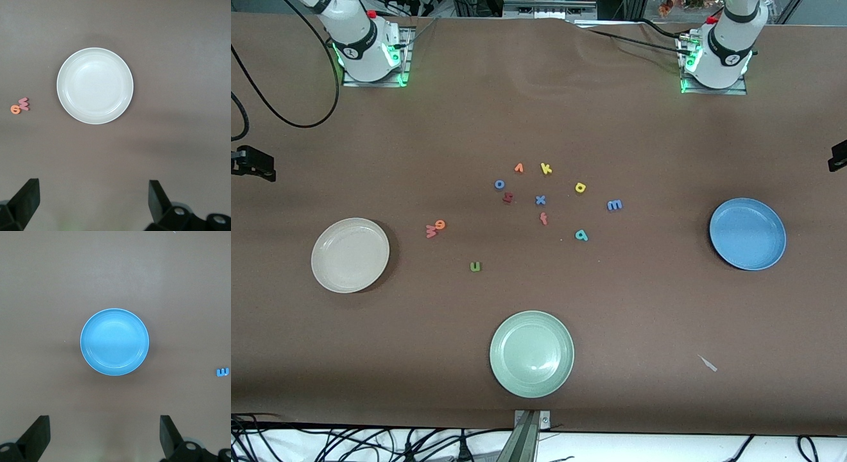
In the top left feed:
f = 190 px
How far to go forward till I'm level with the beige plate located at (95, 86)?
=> Around 35.3 centimeters forward.
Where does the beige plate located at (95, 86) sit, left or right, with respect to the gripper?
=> Pretty sure it's left.
